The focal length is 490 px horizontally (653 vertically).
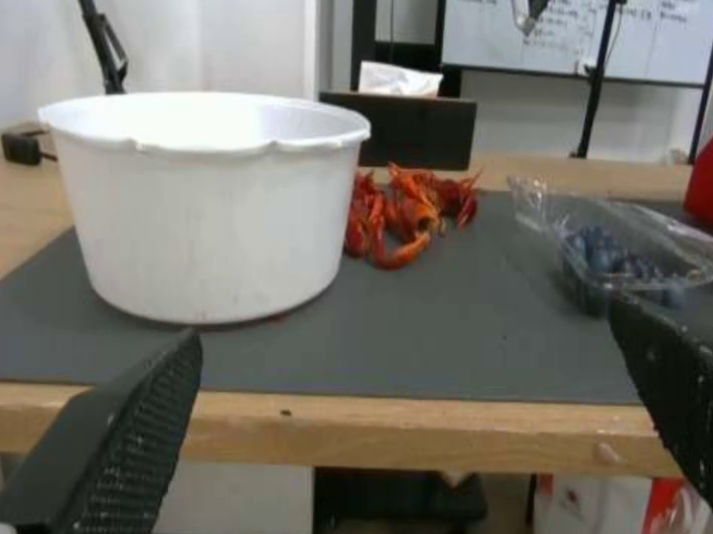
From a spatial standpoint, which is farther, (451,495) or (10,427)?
(451,495)

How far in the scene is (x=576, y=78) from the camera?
2566 mm

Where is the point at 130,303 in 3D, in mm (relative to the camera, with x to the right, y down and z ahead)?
(-144, 18, 309)

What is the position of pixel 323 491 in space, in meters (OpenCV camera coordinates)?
(-0.086, 0.438, 1.249)

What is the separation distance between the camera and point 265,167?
0.283 m

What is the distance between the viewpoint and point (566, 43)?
2465mm

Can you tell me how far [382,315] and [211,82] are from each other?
598mm

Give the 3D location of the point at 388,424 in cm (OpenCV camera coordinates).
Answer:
(1.6, 6.2, 25.2)

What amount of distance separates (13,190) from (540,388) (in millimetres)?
560

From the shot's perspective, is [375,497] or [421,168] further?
[375,497]

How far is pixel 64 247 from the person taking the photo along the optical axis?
41.4 centimetres

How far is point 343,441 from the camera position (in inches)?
10.00

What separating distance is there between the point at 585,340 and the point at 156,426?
30.7 centimetres

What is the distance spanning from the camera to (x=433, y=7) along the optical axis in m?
2.584

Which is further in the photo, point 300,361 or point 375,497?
point 375,497

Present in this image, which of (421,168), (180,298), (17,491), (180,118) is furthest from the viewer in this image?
(421,168)

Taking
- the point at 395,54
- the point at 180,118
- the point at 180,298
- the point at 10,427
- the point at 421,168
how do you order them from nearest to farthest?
the point at 10,427, the point at 180,298, the point at 180,118, the point at 421,168, the point at 395,54

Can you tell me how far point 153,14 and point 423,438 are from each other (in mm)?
770

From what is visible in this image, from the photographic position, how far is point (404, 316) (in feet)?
1.130

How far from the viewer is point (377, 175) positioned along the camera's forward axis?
0.692 metres

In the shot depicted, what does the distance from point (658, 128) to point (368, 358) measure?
10.290 ft

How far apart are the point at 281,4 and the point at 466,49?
1.897m

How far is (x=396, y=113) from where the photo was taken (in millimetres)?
710
